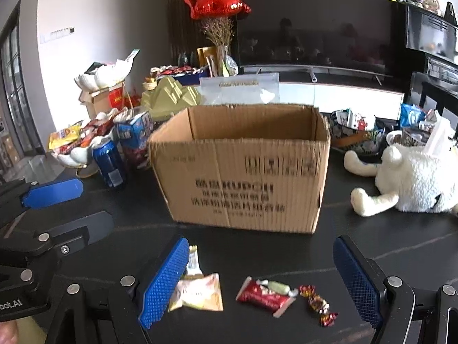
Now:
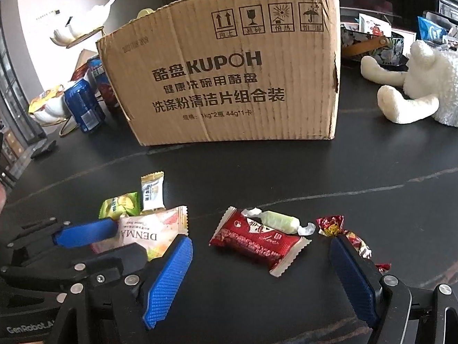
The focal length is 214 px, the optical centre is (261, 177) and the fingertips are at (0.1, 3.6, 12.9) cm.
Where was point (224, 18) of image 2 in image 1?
[253, 161]
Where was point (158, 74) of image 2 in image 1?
[199, 182]
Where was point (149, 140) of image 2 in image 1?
[182, 218]
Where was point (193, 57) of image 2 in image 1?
[228, 179]
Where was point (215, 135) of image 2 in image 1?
[234, 225]
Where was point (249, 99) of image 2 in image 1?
[261, 209]
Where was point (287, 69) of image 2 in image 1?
[289, 196]
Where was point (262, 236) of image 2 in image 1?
[269, 296]
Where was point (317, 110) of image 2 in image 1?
[305, 218]
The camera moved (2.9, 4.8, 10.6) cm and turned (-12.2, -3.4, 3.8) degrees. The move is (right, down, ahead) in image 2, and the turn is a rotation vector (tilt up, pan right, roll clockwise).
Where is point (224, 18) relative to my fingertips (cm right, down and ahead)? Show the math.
In image 1: (253, 161)
Lens distortion: too large to triangulate
Depth ≈ 12.0 cm
Right of the camera ≈ -2.6 cm
Down from the camera ≈ -11.4 cm
Offset = (right, down, depth) - fingertips = (-2.6, -11.4, 12.0) - (0.1, 3.6, 12.9) = (-2.7, -15.0, -0.9) cm
If I closed now, would that point be between the fingertips? no
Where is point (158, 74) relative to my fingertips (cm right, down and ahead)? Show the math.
In image 1: (199, 182)
Lens distortion: too large to triangulate
Depth ≈ 16.1 cm
Right of the camera ≈ -9.3 cm
Down from the camera ≈ -9.3 cm
Offset = (right, down, depth) - fingertips = (-9.3, -9.3, 16.1) - (0.1, 3.6, 12.9) = (-9.4, -12.9, 3.2) cm
If I closed now, would that point be between the fingertips? no
